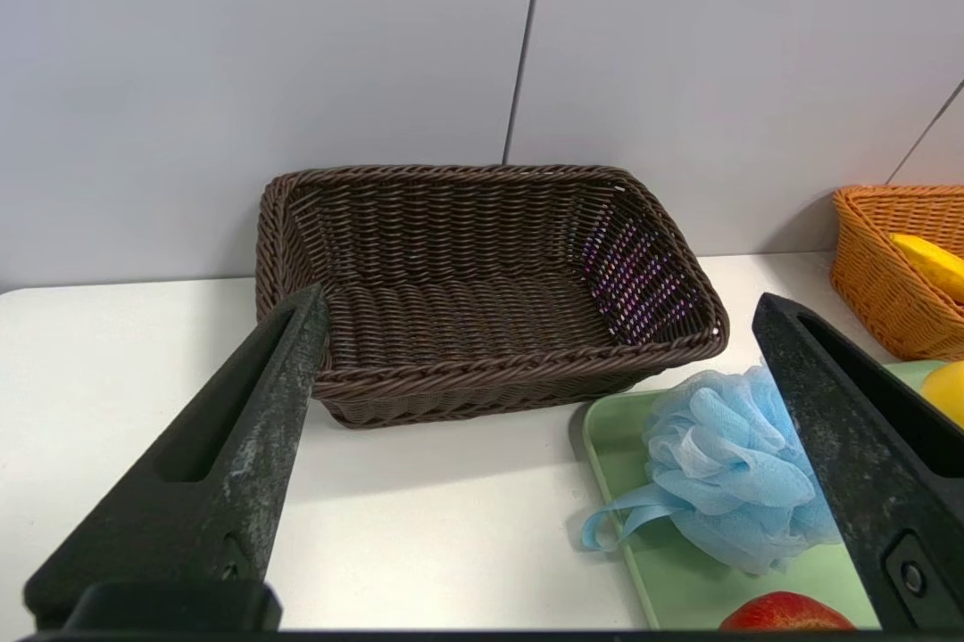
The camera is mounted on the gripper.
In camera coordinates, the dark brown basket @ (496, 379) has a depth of 32.5 centimeters.
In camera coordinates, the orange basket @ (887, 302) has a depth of 51.0 centimeters.
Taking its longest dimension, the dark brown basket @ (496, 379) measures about 29.6 centimeters.
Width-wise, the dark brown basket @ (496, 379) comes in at 18.9 centimeters.
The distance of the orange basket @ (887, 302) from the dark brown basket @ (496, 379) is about 40.0 centimeters.
